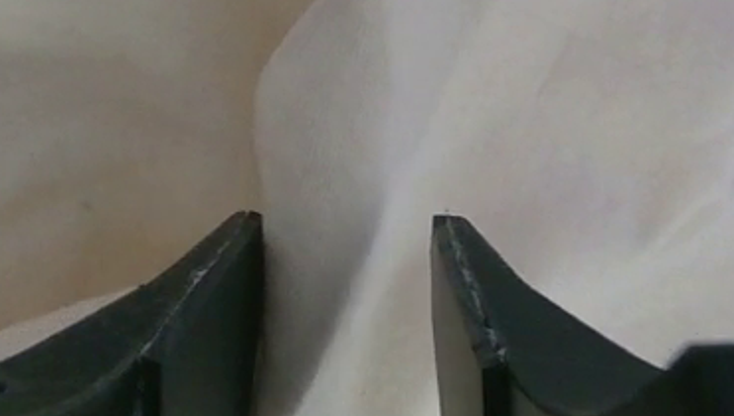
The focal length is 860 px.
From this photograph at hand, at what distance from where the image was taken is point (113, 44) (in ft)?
0.55

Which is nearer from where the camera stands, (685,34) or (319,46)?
(319,46)

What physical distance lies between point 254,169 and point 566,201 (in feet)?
0.25

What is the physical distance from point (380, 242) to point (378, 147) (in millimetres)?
18

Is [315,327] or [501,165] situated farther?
[501,165]

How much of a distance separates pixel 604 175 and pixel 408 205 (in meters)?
0.07

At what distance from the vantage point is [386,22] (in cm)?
16.0

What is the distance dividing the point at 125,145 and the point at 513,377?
0.392 ft

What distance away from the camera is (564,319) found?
96mm

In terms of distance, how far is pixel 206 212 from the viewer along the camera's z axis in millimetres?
190

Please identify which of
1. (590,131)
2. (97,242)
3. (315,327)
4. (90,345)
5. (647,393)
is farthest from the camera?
(590,131)

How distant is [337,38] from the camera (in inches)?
6.27

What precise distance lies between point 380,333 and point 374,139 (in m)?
0.04

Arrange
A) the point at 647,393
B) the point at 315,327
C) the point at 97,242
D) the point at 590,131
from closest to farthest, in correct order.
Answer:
the point at 647,393, the point at 315,327, the point at 97,242, the point at 590,131

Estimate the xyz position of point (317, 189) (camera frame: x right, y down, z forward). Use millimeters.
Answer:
(-9, -4, 158)

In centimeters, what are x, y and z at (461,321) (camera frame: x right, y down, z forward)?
(1.1, 1.3, 10.1)

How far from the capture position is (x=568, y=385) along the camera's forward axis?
76mm

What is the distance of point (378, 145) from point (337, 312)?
0.03 m

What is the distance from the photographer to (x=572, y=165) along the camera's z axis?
20.9cm

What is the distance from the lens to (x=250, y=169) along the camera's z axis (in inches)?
7.51

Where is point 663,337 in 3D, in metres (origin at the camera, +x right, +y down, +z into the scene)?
(0.088, 0.038, 0.256)

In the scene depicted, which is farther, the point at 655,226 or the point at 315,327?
the point at 655,226

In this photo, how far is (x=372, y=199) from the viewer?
16.0 cm
